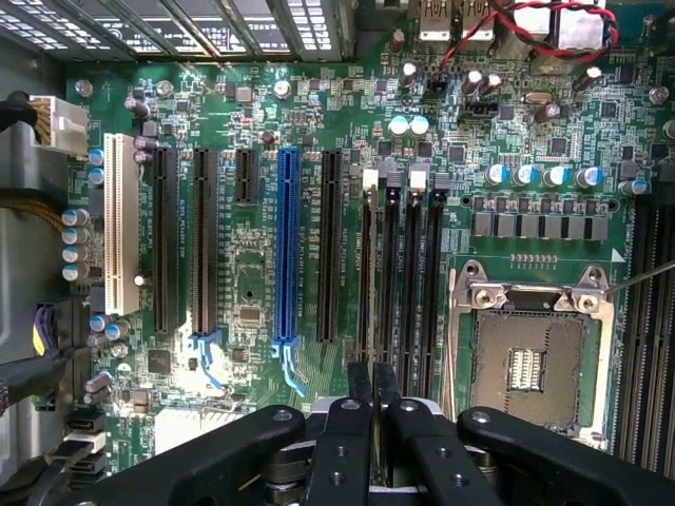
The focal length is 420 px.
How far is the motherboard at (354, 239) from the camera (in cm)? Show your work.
Actual size ≈ 26.7 cm
Endpoints: (69, 253), (633, 227)
Size in pixels = √((633 - 69)² + (253 - 227)²) = 565 px
Depth = focal length × actual size / size in pixels = 420 × 26.7 / 565 = 19.8 cm
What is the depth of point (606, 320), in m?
0.19
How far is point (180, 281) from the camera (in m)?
0.21
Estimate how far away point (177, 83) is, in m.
0.20
